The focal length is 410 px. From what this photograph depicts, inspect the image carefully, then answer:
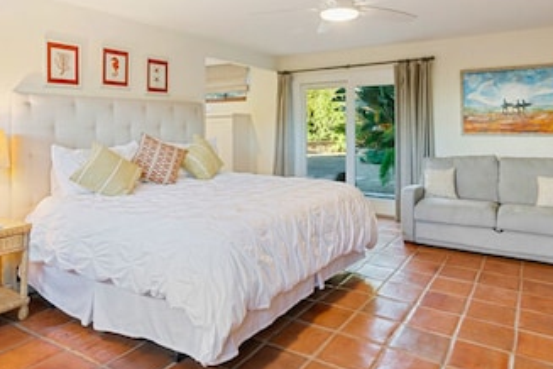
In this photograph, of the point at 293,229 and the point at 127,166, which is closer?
the point at 293,229

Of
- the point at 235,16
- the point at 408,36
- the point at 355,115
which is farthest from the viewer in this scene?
the point at 355,115

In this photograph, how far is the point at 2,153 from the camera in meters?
2.89

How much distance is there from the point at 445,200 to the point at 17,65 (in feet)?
14.0

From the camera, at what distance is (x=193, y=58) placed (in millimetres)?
4802

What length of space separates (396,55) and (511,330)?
3701 millimetres

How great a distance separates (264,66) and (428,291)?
159 inches

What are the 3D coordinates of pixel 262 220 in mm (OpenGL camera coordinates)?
(-69, -191, -2523)

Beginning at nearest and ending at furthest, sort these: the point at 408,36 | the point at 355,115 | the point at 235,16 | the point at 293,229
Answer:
the point at 293,229 < the point at 235,16 < the point at 408,36 < the point at 355,115

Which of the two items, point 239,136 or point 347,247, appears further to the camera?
point 239,136

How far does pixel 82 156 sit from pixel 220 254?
1945mm

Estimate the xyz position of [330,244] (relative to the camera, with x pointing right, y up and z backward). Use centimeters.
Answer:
(41, -41, -309)

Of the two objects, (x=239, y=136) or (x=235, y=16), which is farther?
(x=239, y=136)

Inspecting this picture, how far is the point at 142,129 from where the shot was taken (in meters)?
4.26

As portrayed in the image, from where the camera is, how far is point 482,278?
143 inches

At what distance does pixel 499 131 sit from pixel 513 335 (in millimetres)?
2833

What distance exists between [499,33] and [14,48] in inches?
196

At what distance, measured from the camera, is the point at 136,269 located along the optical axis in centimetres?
242

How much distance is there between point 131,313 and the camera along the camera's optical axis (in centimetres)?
267

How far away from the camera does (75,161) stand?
3431mm

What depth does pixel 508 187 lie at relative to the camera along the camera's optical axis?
4440 mm

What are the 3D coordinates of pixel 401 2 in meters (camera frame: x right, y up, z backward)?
(1.13, 1.64, -3.39)

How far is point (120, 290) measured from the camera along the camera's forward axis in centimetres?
268
